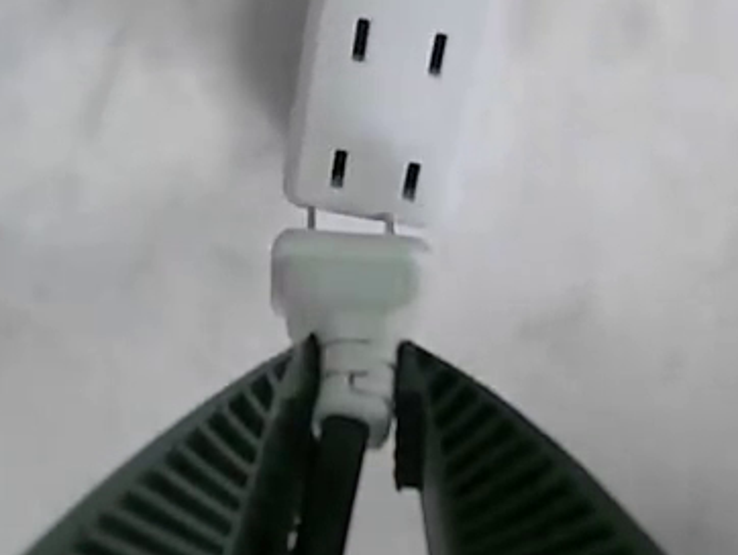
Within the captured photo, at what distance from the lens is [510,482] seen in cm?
10.3

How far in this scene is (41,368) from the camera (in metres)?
0.205

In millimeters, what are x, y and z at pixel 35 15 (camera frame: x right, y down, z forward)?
(-59, -46, 162)

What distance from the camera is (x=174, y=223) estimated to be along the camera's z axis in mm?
183

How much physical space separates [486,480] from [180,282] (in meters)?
0.102

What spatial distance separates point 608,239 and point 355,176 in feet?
0.179

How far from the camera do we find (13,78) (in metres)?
0.168

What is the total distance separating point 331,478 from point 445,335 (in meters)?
0.082

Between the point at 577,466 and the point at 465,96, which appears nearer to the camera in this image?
the point at 577,466

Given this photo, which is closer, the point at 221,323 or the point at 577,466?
the point at 577,466

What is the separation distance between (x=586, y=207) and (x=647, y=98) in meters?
0.024

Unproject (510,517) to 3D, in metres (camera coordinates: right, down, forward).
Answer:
(0.015, 0.025, 0.098)

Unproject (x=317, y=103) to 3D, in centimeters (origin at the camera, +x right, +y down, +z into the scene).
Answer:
(-0.8, -2.8, 14.6)

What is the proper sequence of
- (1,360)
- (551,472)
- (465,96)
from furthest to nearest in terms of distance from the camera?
(1,360), (465,96), (551,472)

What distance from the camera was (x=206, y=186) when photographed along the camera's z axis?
0.177 m

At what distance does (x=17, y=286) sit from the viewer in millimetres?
194

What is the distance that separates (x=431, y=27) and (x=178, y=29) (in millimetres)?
48

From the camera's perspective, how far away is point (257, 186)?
17.6 centimetres

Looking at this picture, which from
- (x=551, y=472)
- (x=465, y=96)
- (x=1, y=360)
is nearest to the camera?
(x=551, y=472)

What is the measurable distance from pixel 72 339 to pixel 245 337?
3.8cm

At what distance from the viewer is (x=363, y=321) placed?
13.1cm

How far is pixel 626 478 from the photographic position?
0.210m
